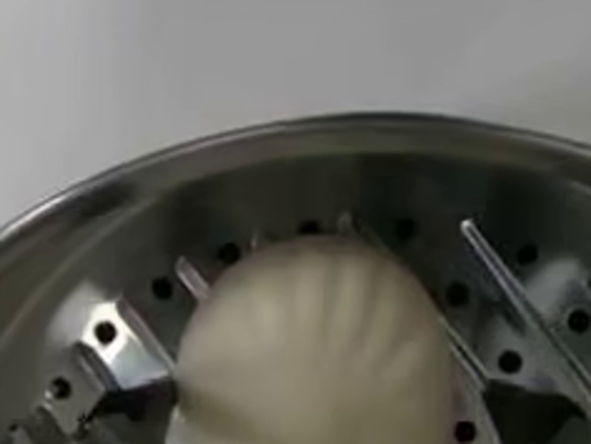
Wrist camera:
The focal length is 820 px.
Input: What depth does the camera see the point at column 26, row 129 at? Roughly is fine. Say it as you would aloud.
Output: sixteen inches
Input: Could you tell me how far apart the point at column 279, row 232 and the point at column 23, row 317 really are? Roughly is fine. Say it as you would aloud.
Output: three inches
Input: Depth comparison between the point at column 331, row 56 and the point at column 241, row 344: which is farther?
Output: the point at column 331, row 56
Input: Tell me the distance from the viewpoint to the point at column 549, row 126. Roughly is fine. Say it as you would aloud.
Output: fifteen inches
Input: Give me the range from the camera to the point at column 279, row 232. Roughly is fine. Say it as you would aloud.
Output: ten inches
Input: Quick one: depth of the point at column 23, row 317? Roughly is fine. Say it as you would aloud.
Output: ten inches
